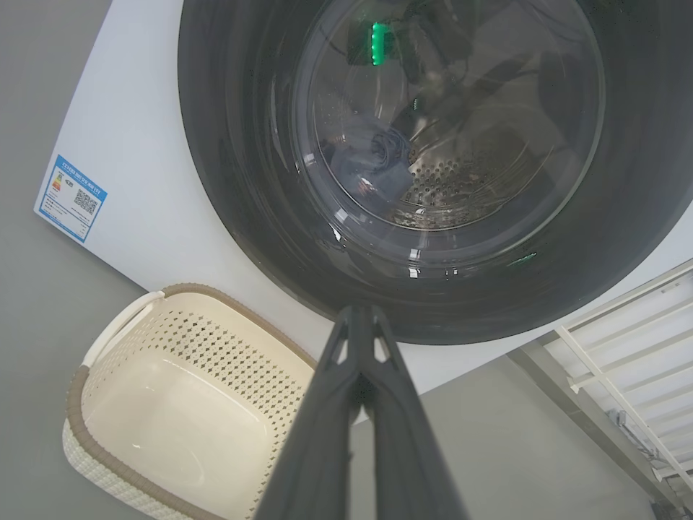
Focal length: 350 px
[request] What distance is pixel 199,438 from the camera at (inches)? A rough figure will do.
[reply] 19
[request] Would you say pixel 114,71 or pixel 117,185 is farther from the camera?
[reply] pixel 117,185
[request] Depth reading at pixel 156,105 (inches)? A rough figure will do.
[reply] 15
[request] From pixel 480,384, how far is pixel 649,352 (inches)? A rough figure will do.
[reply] 36
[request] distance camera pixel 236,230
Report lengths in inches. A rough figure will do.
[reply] 16
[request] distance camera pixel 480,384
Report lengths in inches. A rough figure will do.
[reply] 46
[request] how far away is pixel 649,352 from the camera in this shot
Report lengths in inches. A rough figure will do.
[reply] 56
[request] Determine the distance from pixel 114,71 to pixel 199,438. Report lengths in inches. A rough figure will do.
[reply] 18
